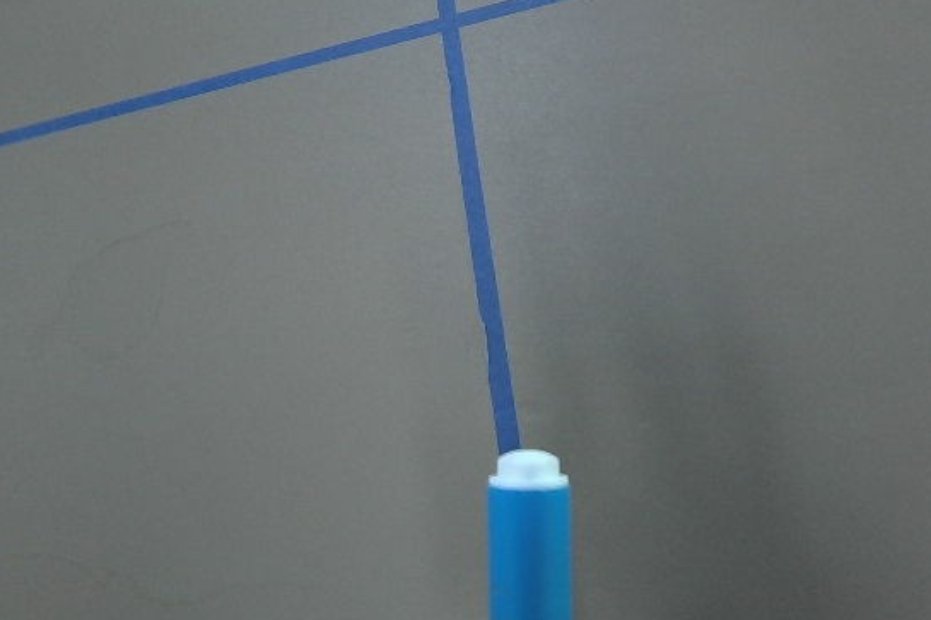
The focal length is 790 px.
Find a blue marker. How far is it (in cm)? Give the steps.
Pixel: (526, 489)
Endpoints: (491, 577), (570, 575)
Apparent span = √((570 − 491)² + (577 − 575)²) = 79 px
Physical span ≈ 1.6 cm
Distance from the camera = focal length × physical span / apparent span = 790 × 1.6 / 79 = 16.0 cm
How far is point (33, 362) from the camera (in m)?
0.416
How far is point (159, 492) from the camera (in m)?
0.372
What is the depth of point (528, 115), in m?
0.410
